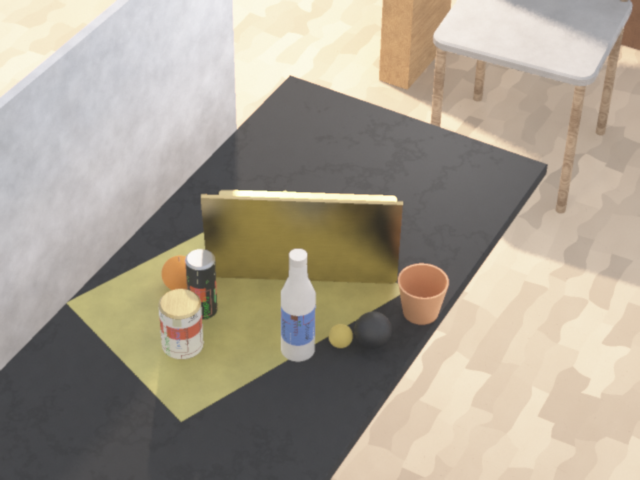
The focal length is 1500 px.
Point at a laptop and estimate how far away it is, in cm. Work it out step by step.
Location: (308, 226)
Edges: (204, 233), (399, 240)
Span in pixels = sqrt((399 - 204)**2 + (240 - 233)**2) = 195 px
True span ~ 35.3 cm
Distance = focal length * true span / span in pixels = 1500 * 35.3 / 195 = 271.5 cm
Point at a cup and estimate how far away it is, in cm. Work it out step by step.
Location: (422, 292)
Edges: (423, 264), (423, 323)
Span in pixels = 323 - 264 = 59 px
True span ~ 10.8 cm
Distance = focal length * true span / span in pixels = 1500 * 10.8 / 59 = 274.6 cm
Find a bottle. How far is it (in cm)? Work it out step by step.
Location: (298, 310)
Edges: (281, 305), (314, 305)
Span in pixels = 314 - 281 = 33 px
True span ~ 5.7 cm
Distance = focal length * true span / span in pixels = 1500 * 5.7 / 33 = 259.1 cm
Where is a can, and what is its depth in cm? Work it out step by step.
Location: (181, 324)
Edges: (179, 289), (183, 358)
Span in pixels = sqrt((183 - 179)**2 + (358 - 289)**2) = 69 px
True span ~ 12.4 cm
Distance = focal length * true span / span in pixels = 1500 * 12.4 / 69 = 269.6 cm
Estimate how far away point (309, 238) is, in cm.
271.7
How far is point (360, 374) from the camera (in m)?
2.642
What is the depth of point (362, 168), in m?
3.061
